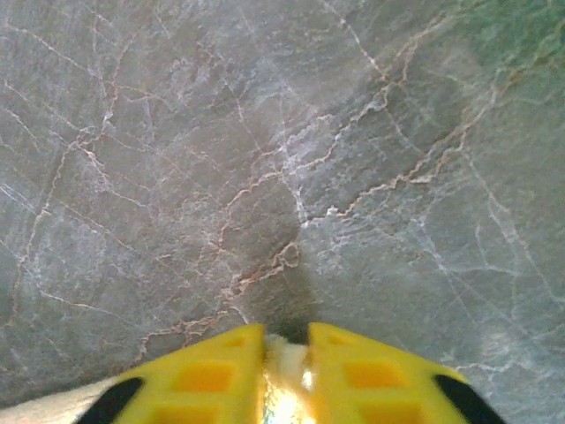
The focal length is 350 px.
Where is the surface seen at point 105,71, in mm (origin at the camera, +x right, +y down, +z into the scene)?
(-49, -37, 93)

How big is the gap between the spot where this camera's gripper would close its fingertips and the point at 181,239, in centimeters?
4.0

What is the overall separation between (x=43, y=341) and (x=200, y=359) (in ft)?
0.290

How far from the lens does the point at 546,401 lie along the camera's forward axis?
0.082 metres

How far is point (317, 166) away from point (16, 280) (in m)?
0.114

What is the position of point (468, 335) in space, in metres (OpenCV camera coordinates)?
(0.044, 0.031, 0.083)

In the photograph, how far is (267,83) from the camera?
0.082 m

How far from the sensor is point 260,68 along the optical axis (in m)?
0.082

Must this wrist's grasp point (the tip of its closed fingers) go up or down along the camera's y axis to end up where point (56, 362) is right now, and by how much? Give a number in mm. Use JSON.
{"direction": "down", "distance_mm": 20}

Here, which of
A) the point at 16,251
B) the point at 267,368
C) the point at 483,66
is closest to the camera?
the point at 483,66

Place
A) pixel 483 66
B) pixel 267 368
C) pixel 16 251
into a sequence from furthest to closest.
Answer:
pixel 16 251
pixel 267 368
pixel 483 66

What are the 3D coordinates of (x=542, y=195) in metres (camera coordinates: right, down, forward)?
(0.055, -0.003, 0.073)

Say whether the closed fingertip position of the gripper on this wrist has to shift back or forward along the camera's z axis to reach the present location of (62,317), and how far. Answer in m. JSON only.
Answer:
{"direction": "forward", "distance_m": 0.025}

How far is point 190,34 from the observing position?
0.277ft

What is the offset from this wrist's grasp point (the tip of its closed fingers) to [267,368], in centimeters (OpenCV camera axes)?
(-0.6, 0.8, 0.0)

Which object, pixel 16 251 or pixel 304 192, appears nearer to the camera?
pixel 304 192

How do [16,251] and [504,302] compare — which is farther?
[16,251]

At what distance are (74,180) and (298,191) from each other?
6.9 centimetres

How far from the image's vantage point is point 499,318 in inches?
3.17

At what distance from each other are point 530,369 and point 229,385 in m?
0.071

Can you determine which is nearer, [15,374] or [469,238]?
[469,238]

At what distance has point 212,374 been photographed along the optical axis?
0.236ft

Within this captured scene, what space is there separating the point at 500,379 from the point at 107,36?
5.23 inches

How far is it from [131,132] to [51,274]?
59 mm

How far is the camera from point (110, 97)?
9.4cm

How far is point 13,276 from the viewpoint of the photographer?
120mm

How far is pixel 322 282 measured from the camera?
9.0 centimetres
